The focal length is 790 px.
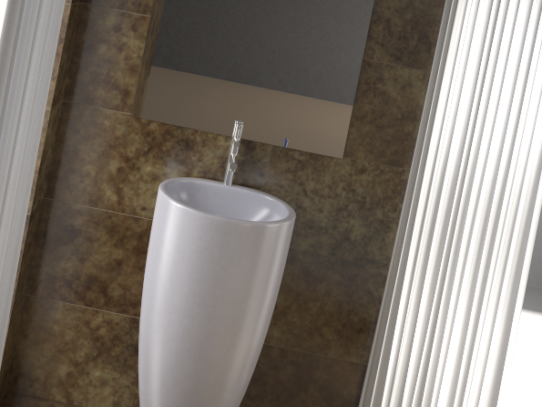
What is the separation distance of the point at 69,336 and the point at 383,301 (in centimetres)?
113

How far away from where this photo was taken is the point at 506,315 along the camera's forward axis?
3016 millimetres

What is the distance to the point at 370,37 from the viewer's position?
2778mm

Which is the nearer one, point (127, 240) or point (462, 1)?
point (462, 1)

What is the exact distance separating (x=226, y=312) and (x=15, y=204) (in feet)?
2.43

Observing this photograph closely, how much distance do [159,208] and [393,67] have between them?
96 centimetres

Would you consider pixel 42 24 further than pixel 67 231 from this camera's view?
No

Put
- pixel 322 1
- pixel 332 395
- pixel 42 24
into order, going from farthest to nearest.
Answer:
pixel 332 395
pixel 322 1
pixel 42 24

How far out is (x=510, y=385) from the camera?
421 cm

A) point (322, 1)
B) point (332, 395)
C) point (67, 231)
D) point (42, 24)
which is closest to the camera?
point (42, 24)

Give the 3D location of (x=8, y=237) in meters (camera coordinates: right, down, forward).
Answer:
(-0.71, 0.09, 2.19)

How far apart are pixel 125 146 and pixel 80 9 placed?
51 cm

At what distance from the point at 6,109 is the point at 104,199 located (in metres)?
1.08

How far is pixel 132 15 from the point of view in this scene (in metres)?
2.71

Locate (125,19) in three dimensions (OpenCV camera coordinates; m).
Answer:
(-0.51, -0.63, 2.71)

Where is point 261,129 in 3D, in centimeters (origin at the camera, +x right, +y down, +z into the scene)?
(-3, -26, 284)

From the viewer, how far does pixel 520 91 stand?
9.26 ft

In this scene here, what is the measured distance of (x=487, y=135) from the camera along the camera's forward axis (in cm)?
287

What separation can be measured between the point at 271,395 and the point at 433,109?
1.18 metres

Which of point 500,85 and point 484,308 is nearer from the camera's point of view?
point 500,85

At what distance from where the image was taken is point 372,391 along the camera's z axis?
10.0 ft

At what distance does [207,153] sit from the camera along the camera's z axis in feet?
9.38

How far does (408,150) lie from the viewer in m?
2.89
